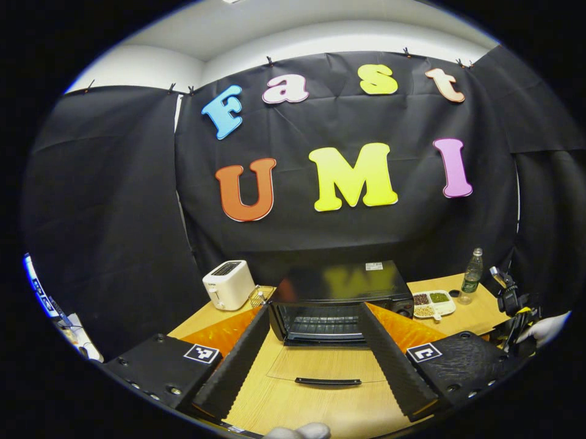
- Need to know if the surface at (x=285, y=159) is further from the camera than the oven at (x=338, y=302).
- yep
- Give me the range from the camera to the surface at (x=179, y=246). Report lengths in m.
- approx. 0.849 metres
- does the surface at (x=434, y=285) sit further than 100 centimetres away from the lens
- nope
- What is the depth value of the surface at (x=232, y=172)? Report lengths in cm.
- approx. 81.1 centimetres
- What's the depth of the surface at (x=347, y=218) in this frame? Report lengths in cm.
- approx. 71.8 centimetres
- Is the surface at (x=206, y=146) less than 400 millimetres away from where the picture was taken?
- nope
